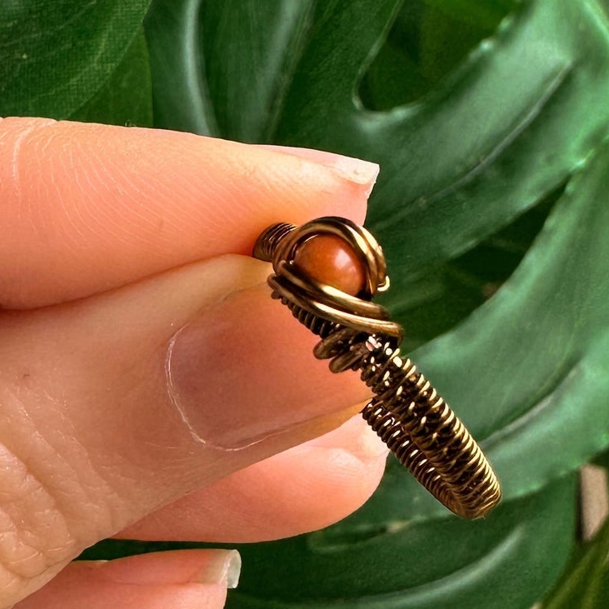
Could you estimate how far the orange jasper bead at (331, 263) is from the camera? I need it in metres.
Answer:
About 0.13 m from the camera.
